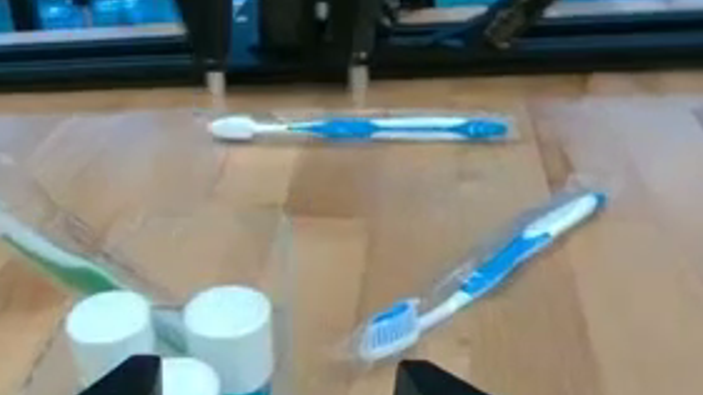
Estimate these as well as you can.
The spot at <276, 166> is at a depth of 50.3 cm.
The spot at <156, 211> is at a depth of 45.6 cm.
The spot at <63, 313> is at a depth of 37.0 cm.
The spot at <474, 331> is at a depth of 35.3 cm.
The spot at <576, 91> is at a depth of 58.8 cm.
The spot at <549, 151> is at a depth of 50.5 cm.
